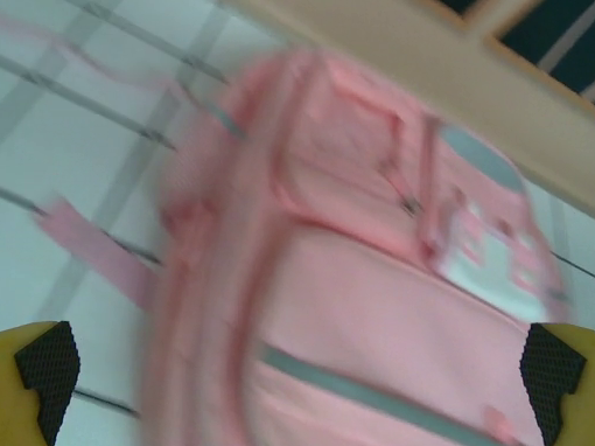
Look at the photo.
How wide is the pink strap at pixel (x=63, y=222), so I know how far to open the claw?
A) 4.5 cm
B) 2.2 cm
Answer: B
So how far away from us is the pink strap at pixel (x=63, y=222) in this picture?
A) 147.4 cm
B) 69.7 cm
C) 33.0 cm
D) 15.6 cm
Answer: C
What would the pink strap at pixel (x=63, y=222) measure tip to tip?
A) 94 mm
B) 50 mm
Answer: A
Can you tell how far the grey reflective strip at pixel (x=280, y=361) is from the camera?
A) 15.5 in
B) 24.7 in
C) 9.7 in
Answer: C
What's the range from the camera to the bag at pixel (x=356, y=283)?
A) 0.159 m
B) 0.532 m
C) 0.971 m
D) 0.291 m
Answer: D
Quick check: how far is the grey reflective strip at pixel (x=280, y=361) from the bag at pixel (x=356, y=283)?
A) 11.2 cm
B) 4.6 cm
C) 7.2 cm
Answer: C
